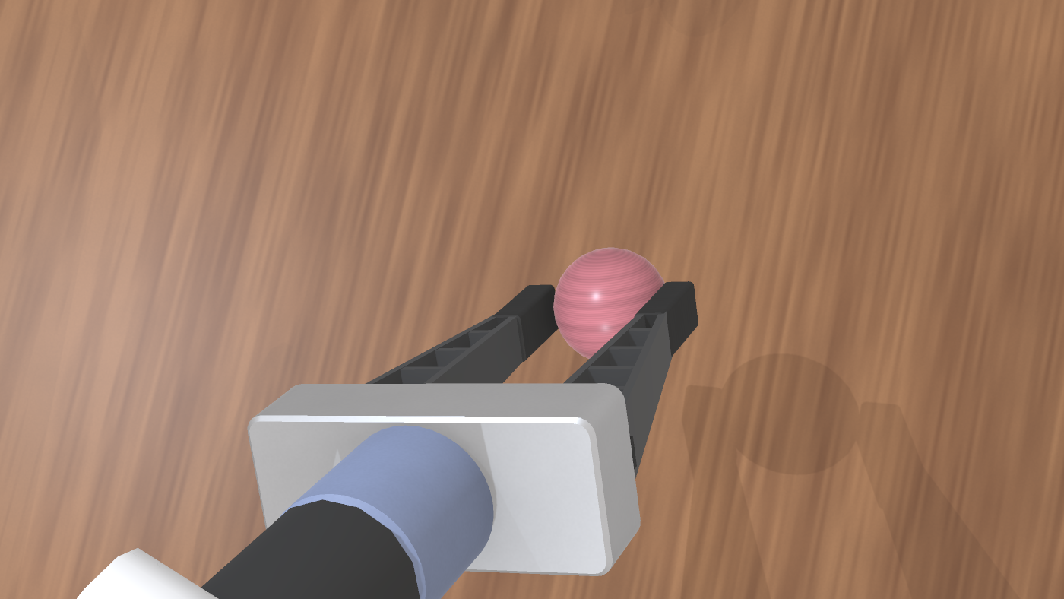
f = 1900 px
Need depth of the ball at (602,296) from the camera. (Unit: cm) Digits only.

59.6

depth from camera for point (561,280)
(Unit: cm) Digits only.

61.0

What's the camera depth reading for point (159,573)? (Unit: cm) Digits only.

37.4

